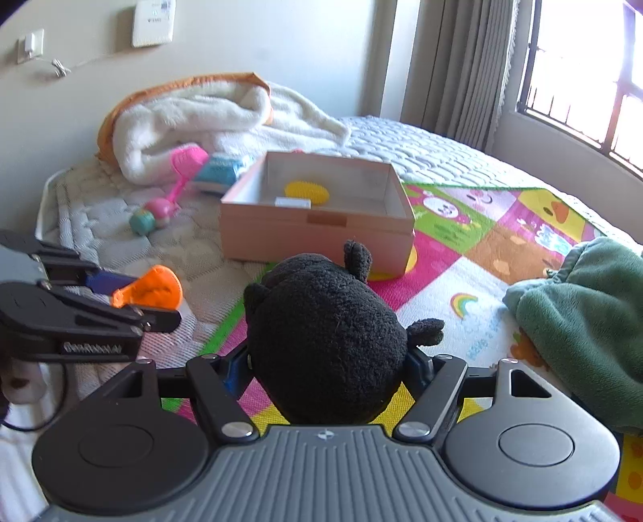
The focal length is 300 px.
Query: i need the depth for pixel [172, 387]
Use centimeters.
Result: 7.8
Query: i need the depth for the colourful play mat near [474, 257]
Use centimeters.
Result: 37.5
Query: i need the depth for the black plush toy near [326, 337]
Use centimeters.
Result: 9.5
Query: i need the depth for pixel [339, 240]
Use centimeters.
Result: 29.6
Query: i need the depth for pixel [296, 48]
Use centimeters.
Result: 97.8
Query: i need the depth for pixel [218, 266]
Use centimeters.
Result: 31.0
